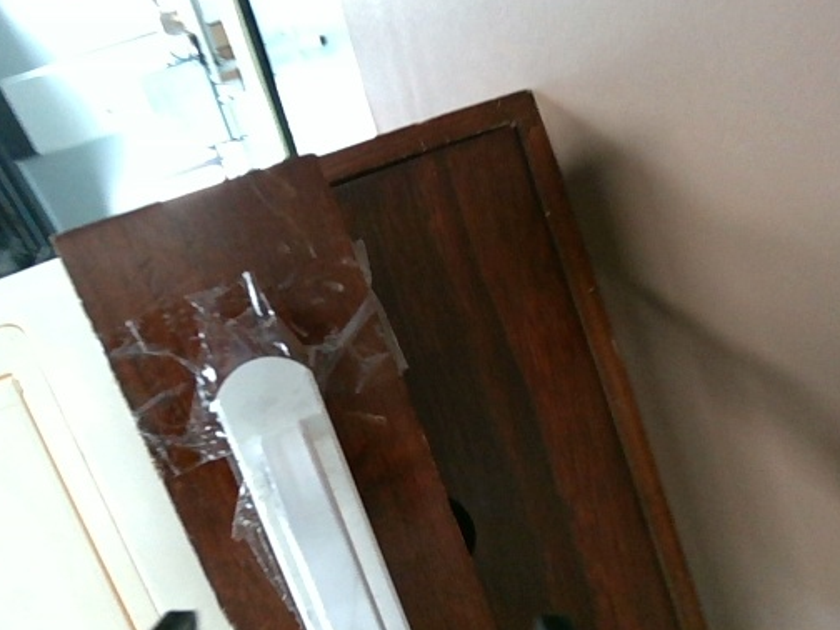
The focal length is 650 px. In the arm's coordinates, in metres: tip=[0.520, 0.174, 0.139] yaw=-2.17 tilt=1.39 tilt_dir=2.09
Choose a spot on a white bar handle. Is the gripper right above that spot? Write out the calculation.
White bar handle: pixel (329, 549)
Going straight down, the gripper lands at: (832, 380)
Gap right in the image ~ -0.016 m
Gap up in the image ~ -0.011 m
Image right, in the arm's axes = (cos(yaw), sin(yaw)) = (cos(-2.17), sin(-2.17)) = (-0.564, -0.826)
Image up, in the arm's axes = (-sin(yaw), cos(yaw)) = (0.826, -0.564)
Move = gap right * image right + gap up * image up = -0.016 * (-0.564, -0.826) + (-0.011) * (0.826, -0.564) = (0.000, 0.019) m
Goal = tip + move = (0.520, 0.174) + (0.000, 0.019) = (0.520, 0.193) m
Length of the move = sqrt(0.000**2 + 0.019**2) = 0.019 m
Lined up (within 0.02 m)? 0.019 < 0.02, so yes
